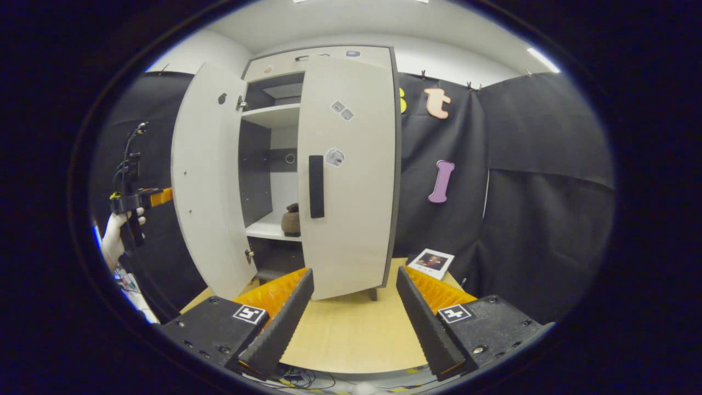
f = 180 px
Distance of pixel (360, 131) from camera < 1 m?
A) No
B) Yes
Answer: B) Yes
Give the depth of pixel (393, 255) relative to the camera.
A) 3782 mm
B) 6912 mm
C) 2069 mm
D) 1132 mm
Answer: D) 1132 mm
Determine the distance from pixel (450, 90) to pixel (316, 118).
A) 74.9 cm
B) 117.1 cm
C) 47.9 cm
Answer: B) 117.1 cm
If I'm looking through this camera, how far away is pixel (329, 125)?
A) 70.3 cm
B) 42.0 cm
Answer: B) 42.0 cm
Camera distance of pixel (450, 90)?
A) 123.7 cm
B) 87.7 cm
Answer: B) 87.7 cm
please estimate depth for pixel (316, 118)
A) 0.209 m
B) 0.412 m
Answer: B) 0.412 m
